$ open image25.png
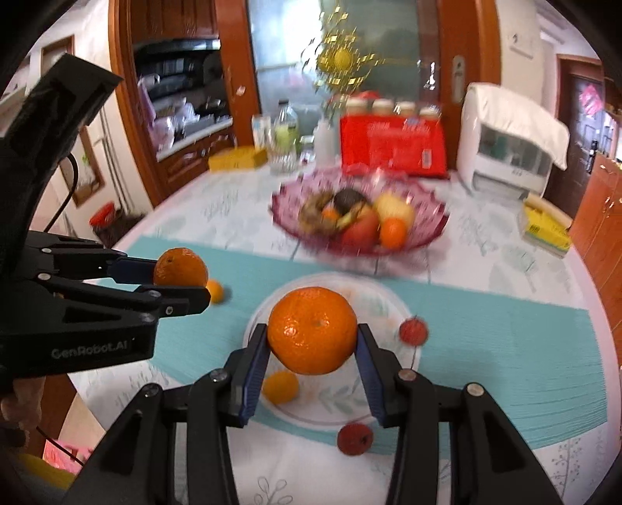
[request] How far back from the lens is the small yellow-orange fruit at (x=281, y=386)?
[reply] 20 cm.
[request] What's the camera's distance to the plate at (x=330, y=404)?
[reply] 21 cm.
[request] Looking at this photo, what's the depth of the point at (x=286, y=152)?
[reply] 57 cm.
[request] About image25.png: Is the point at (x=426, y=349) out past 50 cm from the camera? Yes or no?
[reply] No.
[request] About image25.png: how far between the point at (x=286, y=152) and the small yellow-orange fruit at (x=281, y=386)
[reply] 56 cm.
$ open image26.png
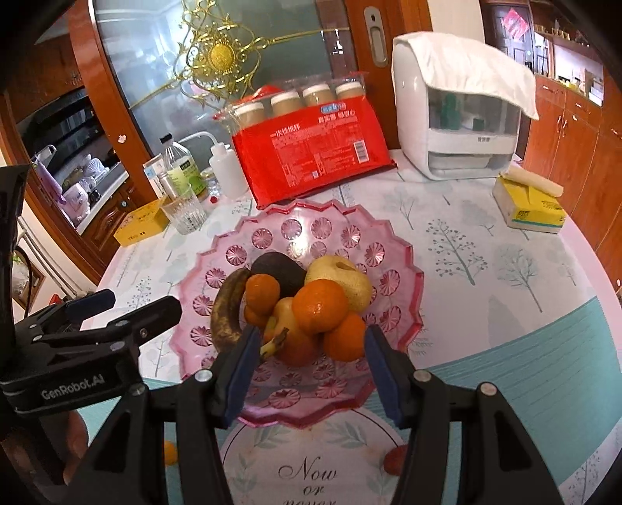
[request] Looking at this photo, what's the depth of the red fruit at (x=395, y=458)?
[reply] 15 cm.
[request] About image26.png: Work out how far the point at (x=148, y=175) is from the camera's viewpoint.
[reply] 52 cm.
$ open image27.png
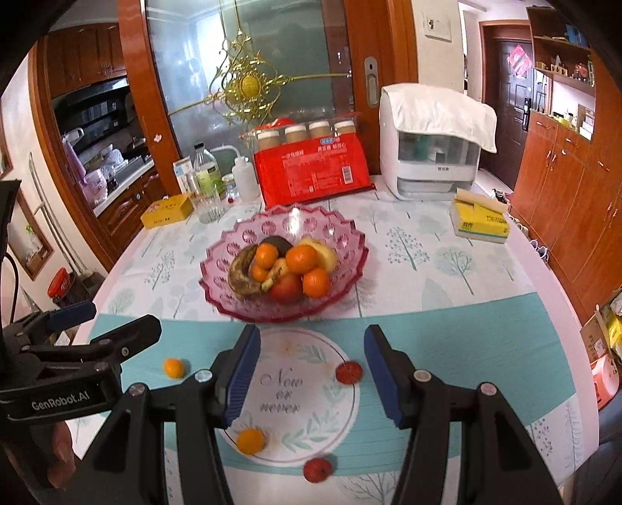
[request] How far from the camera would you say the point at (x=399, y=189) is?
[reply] 55 cm.
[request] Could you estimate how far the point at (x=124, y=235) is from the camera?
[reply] 122 cm.
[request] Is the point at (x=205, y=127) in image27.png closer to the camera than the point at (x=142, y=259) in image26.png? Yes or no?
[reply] No.
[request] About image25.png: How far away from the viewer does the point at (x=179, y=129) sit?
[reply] 125 cm.
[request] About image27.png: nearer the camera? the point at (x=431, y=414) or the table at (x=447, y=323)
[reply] The point at (x=431, y=414).
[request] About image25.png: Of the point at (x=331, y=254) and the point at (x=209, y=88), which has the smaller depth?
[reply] The point at (x=331, y=254).
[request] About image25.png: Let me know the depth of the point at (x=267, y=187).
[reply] 56 cm.
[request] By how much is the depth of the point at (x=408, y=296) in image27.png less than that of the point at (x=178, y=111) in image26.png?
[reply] 9 cm.
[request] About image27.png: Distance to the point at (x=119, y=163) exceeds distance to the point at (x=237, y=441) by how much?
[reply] 96 cm.
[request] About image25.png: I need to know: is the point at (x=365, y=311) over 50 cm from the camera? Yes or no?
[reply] No.
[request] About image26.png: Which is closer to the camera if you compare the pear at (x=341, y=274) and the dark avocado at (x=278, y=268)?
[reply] The pear.
